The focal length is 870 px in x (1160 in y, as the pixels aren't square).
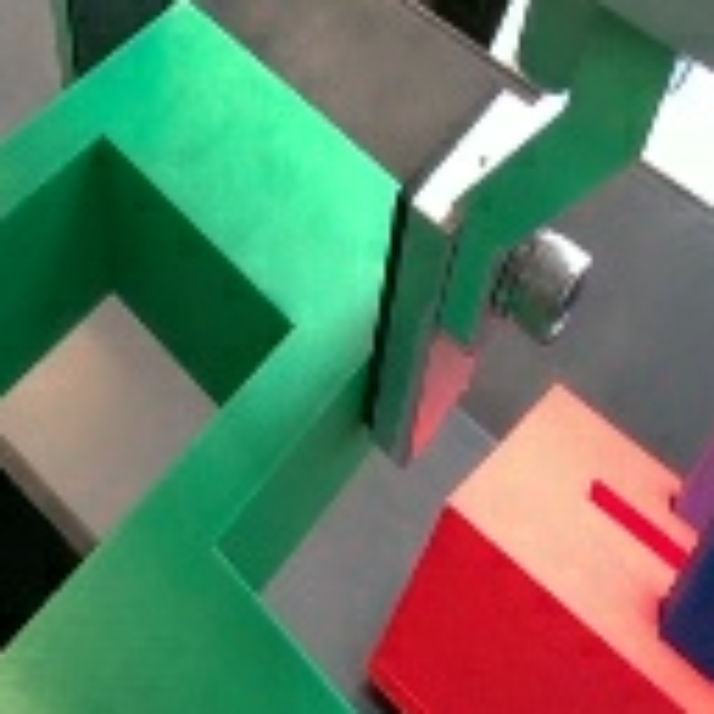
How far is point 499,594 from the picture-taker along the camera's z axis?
0.25 meters

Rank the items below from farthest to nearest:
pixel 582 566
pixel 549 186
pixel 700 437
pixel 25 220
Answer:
1. pixel 700 437
2. pixel 582 566
3. pixel 25 220
4. pixel 549 186

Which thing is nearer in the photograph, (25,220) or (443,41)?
(25,220)

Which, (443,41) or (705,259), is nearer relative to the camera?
(705,259)

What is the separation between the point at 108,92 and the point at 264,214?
3.3 centimetres

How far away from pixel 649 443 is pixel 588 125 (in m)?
0.46

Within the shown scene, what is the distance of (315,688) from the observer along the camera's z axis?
0.339 feet

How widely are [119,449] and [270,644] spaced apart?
0.651ft

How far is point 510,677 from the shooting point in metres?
0.25

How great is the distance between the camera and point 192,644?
0.10m

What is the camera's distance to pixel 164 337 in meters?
0.15

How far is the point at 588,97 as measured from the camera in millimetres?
96

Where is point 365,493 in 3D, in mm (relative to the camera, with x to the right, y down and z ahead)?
(3, 45, 381)

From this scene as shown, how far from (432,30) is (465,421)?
186 millimetres

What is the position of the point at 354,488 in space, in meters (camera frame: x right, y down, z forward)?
(-0.002, 0.042, 0.377)

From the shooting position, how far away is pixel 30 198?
132 millimetres

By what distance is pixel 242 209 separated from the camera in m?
0.14

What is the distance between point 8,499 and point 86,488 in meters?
0.11

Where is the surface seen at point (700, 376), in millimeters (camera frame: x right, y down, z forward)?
(188, 9, 524)

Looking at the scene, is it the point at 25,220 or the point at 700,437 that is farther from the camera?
the point at 700,437

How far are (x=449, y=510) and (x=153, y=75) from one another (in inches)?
5.50

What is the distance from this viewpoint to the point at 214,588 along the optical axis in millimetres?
107

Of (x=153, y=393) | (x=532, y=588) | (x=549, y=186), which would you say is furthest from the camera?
(x=153, y=393)
